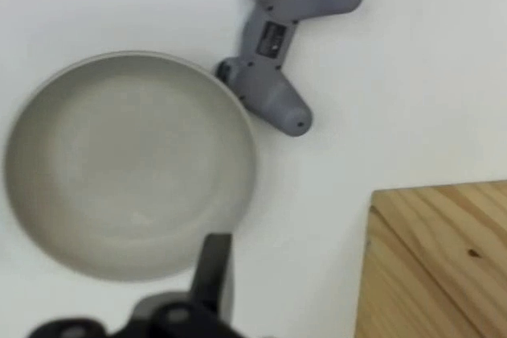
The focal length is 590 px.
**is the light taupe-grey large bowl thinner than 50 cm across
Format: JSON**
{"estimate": true}

